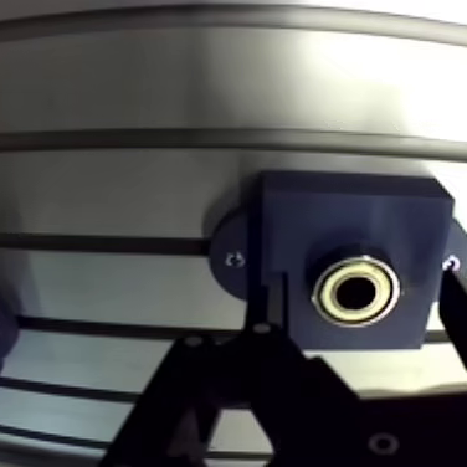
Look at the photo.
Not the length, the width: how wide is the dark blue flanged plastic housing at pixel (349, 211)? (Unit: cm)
The dark blue flanged plastic housing at pixel (349, 211) has a width of 9.7 centimetres.
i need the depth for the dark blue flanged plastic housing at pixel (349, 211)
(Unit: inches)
The estimated depth of the dark blue flanged plastic housing at pixel (349, 211) from the camera is 7.0 inches.
